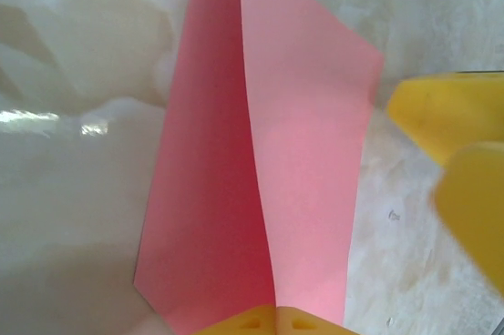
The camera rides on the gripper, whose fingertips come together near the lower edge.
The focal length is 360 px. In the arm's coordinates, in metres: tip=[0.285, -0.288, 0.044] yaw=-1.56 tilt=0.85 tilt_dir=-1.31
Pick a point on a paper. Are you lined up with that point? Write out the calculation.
Paper: at (248, 224)
Where the gripper would land, going straight down: (211, 286)
Error right in the image ≈ 0.016 m
Error up in the image ≈ 0.017 m
Image right, in the arm's axes = (cos(yaw), sin(yaw)) = (cos(-1.56), sin(-1.56)) = (0.011, -1.000)
Image up, in the arm's axes = (-sin(yaw), cos(yaw)) = (1.000, 0.011)
Move = error right · image right + error up · image up = 0.016 · (0.011, -1.000) + 0.017 · (1.000, 0.011) = (0.017, -0.016) m
New position = tip + move = (0.285, -0.288) + (0.017, -0.016) = (0.302, -0.304) m
Distance to move = √(0.017² + (-0.016)²) = 0.023 m
Lined up (within 0.02 m)? 0.023 ≥ 0.02, so no
